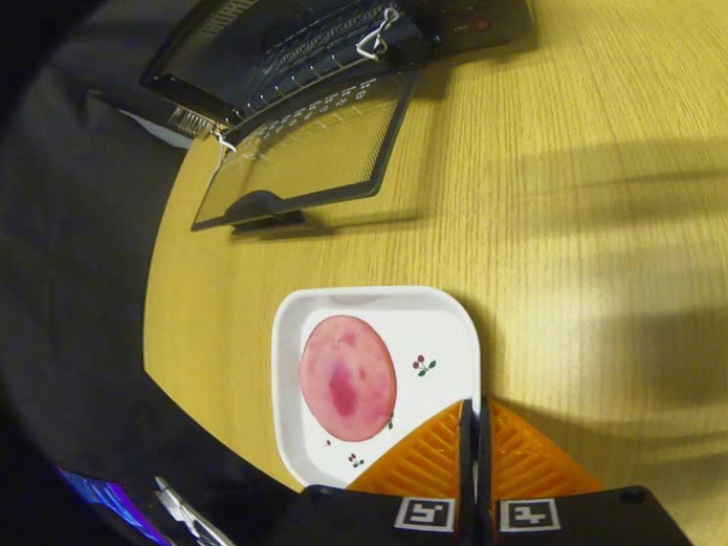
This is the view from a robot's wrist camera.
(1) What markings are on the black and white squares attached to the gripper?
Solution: They have blocky black and white patterns, like fiducial markers.
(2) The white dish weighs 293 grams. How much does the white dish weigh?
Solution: The white dish weighs 293 grams.
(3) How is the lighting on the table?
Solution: The table is brightly lit from above, with soft shadows on its right side.
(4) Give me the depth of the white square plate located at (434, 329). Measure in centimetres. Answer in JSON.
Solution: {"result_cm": 17.3}
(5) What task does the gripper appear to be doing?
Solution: Gripping or moving a white dish
